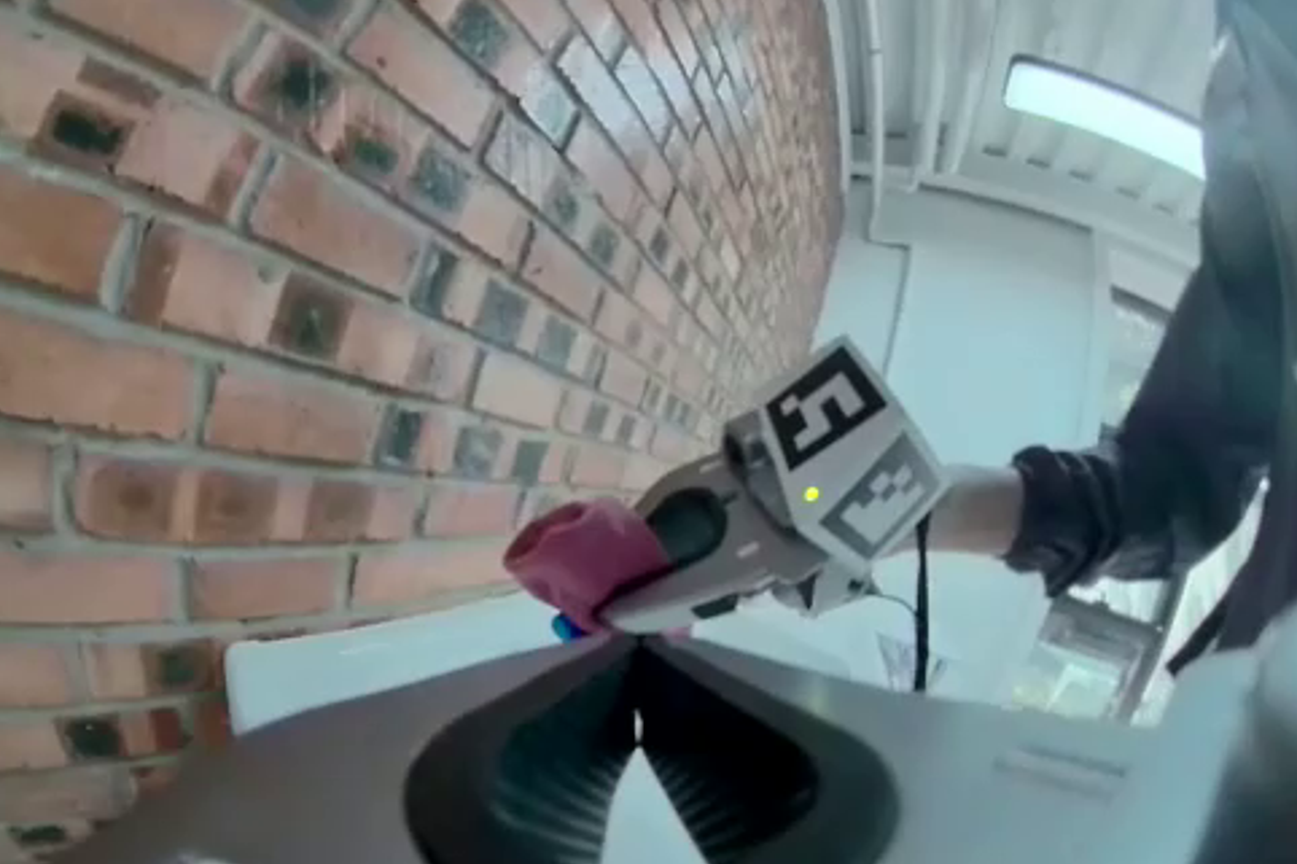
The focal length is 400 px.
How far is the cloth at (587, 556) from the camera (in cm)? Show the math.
True size ~ 7.0 cm
Edge pixels: (539, 597), (636, 516)
Size in the image = sqrt((636 - 539)**2 + (597 - 516)**2) = 126 px
Depth = focal length * true size / size in the image = 400 * 7.0 / 126 = 22.2 cm
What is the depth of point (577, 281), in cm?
39.5
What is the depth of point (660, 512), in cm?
24.8
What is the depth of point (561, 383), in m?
0.43
